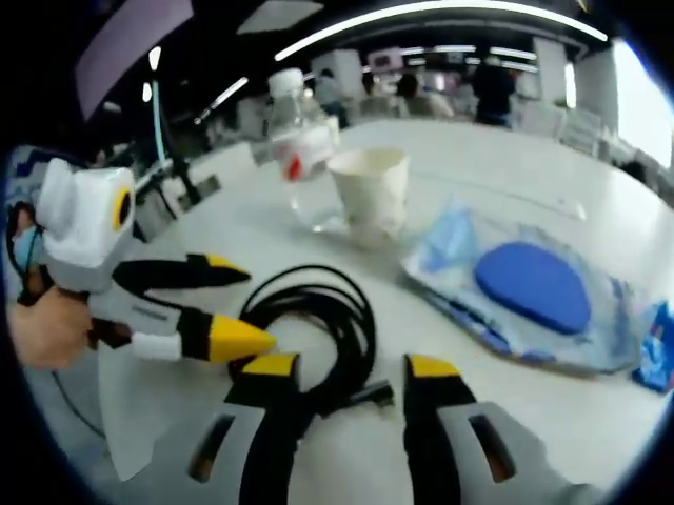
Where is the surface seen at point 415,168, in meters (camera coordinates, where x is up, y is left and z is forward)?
(0.148, -0.115, 0.345)

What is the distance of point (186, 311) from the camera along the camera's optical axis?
4.31 inches

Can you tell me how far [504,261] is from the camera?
0.473 ft

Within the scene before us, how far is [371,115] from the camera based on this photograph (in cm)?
231.6

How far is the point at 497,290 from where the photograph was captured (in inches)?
5.12

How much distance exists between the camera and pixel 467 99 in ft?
7.041

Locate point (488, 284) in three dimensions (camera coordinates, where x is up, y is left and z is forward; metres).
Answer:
(-0.020, -0.100, 0.136)

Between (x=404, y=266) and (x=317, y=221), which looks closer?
(x=404, y=266)

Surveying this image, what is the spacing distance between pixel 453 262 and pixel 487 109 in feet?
8.186

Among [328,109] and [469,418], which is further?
[328,109]

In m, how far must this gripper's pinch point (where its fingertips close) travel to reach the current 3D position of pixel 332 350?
0.024

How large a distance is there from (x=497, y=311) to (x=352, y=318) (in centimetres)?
10.1

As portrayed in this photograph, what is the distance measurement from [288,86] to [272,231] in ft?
0.579

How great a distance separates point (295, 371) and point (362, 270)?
4.43 inches

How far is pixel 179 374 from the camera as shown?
5.24 inches

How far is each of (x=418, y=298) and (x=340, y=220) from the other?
13.5cm

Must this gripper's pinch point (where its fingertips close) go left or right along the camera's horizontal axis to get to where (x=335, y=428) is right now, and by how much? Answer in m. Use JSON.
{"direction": "left", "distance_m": 0.018}

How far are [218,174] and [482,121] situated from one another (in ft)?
8.612

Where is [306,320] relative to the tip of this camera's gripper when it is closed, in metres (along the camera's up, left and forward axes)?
(0.008, 0.041, 0.033)

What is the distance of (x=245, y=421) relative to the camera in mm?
54

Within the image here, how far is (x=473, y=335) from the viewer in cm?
12.4

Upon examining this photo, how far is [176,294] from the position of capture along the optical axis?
0.217 m

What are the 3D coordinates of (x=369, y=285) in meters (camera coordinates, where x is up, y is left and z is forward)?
(-0.023, -0.017, 0.176)

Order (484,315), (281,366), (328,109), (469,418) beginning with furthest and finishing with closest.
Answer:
(328,109)
(484,315)
(281,366)
(469,418)

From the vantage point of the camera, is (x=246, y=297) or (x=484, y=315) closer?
(x=484, y=315)

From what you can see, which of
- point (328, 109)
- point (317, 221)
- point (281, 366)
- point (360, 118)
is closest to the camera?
point (281, 366)

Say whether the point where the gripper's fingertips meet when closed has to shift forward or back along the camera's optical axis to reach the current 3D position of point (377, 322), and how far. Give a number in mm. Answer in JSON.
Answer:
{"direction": "forward", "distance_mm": 21}
